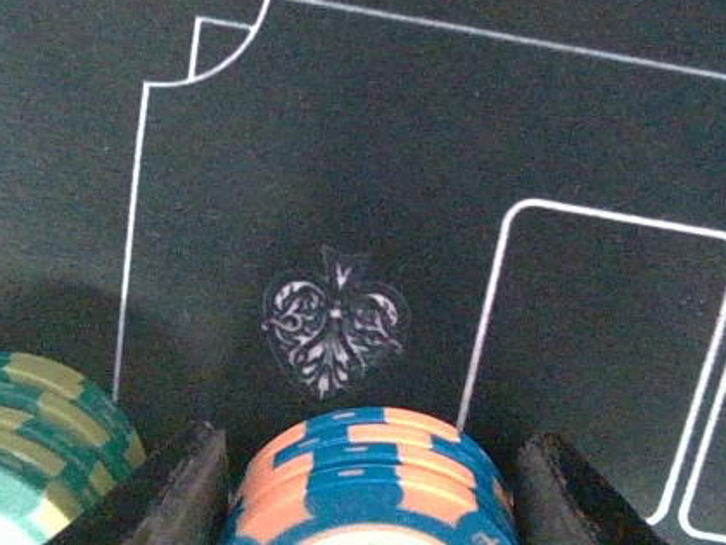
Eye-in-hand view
how far away is the spot at (709,63) from the camera in this shot
Give it in cm.
8.3
Roughly how much farther back than the spot at (251,493) is the spot at (82,369)? Give it in cm.
2.1
camera to the spot at (159,372) distance pls
Give it in cm.
9.8
